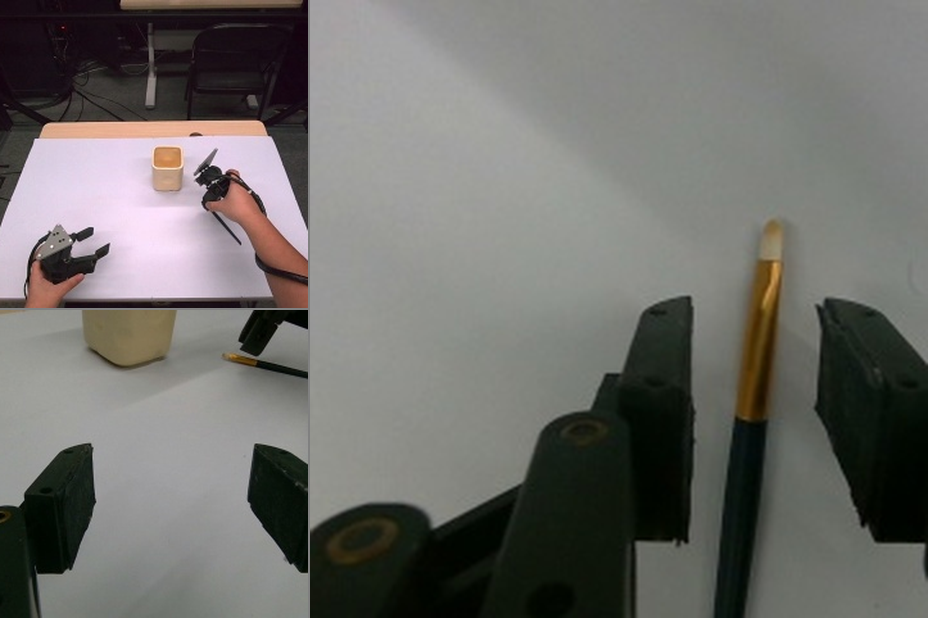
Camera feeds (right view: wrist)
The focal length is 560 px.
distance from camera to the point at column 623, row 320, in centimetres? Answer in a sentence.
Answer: From the lens, the point at column 623, row 320 is about 12.7 cm away.
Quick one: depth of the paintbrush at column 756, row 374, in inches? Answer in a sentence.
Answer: The paintbrush at column 756, row 374 appears at a camera distance of 4.7 in.
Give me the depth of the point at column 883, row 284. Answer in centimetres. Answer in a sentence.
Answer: Along the camera's viewing axis, the point at column 883, row 284 is 11.7 cm out.
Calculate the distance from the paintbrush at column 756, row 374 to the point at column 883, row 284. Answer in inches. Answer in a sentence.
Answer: Measured in 3D, the distance from the paintbrush at column 756, row 374 to the point at column 883, row 284 is 1.4 in.
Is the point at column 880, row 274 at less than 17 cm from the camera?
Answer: Yes
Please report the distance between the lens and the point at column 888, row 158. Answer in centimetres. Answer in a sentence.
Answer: Relative to the camera, the point at column 888, row 158 sits at a depth of 11.4 cm.
